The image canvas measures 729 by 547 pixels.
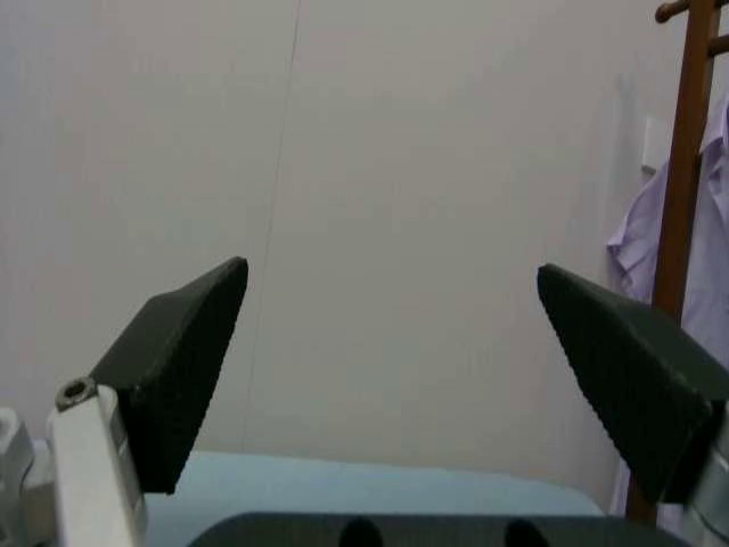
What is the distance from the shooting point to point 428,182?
0.640 m

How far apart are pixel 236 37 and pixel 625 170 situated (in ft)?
2.584

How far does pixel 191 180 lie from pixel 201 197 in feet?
0.071

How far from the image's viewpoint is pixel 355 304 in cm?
62.2

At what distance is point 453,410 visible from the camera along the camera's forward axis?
2.204 feet

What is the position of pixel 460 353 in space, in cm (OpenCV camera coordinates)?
(17.9, 10.7, 66.6)

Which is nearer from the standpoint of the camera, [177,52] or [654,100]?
[177,52]

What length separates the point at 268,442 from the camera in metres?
0.589

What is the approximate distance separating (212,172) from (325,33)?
0.241 metres

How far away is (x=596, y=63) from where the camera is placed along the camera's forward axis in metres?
0.746

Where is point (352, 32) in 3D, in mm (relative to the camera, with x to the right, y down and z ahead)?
(-15, -294, 596)

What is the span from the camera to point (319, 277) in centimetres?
60.2

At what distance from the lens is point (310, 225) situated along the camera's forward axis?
0.590m

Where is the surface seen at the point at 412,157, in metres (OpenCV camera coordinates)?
(0.087, -0.150, 0.630)

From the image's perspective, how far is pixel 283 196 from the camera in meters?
0.574

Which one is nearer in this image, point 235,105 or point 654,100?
point 235,105

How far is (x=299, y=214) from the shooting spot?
0.583 m

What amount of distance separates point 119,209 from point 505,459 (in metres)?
0.738

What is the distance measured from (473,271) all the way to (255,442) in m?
0.431

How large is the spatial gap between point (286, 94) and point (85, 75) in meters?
0.264

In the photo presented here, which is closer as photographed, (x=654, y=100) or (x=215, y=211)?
(x=215, y=211)
